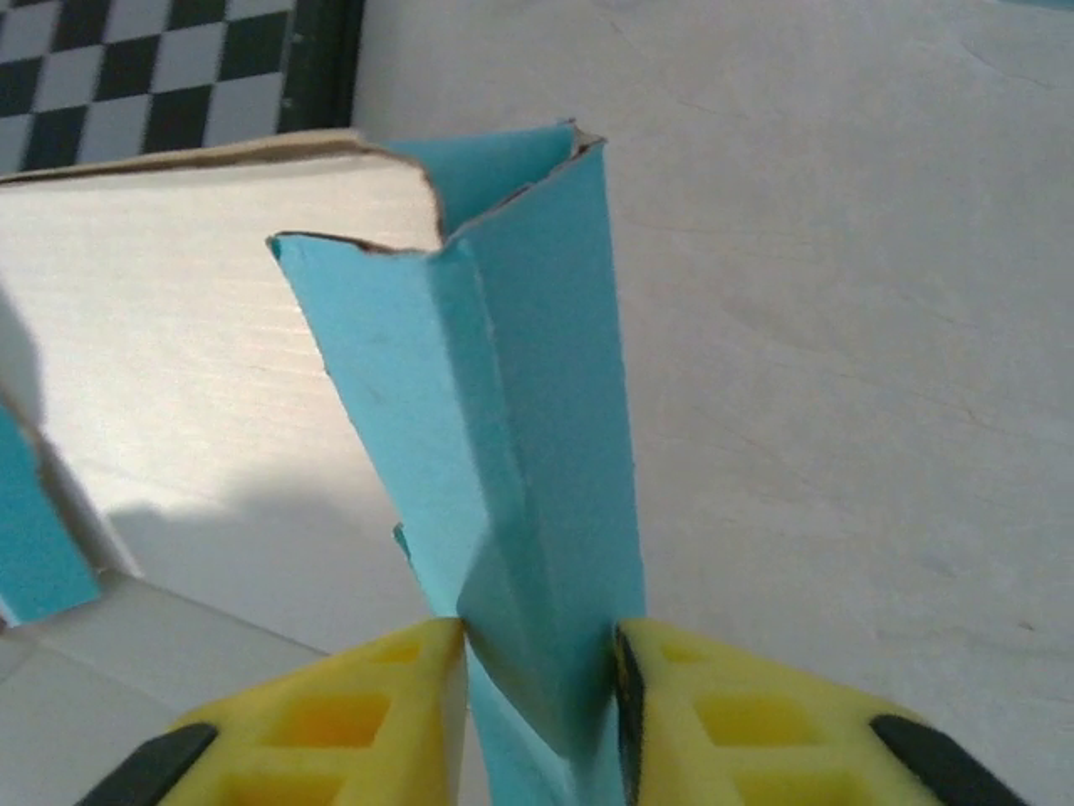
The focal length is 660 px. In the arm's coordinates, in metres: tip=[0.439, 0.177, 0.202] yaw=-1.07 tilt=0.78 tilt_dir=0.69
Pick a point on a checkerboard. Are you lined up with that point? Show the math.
Checkerboard: pixel (106, 79)
Going straight down, the gripper lands at: (539, 654)
Offset right in the picture: about -0.266 m
Offset up in the picture: about 0.291 m
Picture right, in the arm's axes = (cos(yaw), sin(yaw)) = (cos(-1.07), sin(-1.07)) = (0.480, -0.877)
Picture up, in the arm's axes = (-sin(yaw), cos(yaw)) = (0.877, 0.480)
Move = offset right * picture right + offset up * picture up = -0.266 * (0.480, -0.877) + 0.291 * (0.877, 0.480) = (0.128, 0.373) m
Target = tip + move = (0.439, 0.177) + (0.128, 0.373) = (0.567, 0.550) m
Length of the move = sqrt(0.128^2 + 0.373^2) = 0.394 m
Lined up (within 0.02 m)? 0.394 >= 0.02, so no
